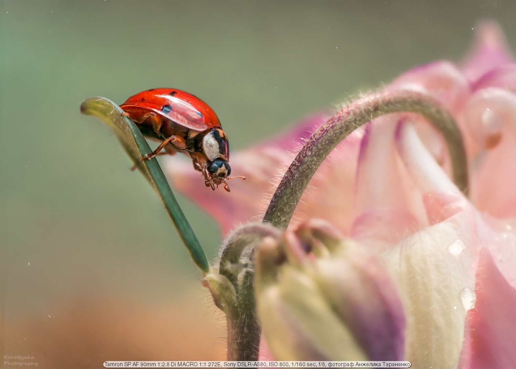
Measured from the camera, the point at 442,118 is 2 inches away.
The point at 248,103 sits 2 inches from the camera.
